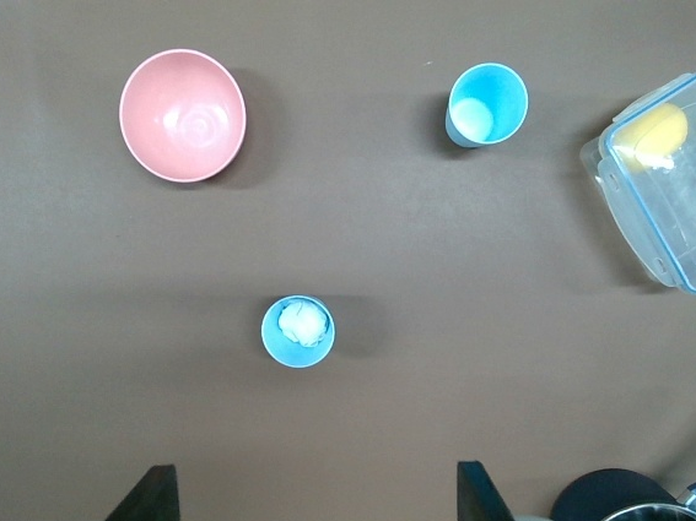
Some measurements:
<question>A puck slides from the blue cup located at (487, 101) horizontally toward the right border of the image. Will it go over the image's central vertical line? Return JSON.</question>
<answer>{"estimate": "no"}</answer>
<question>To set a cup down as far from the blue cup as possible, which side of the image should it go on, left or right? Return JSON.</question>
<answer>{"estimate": "left"}</answer>
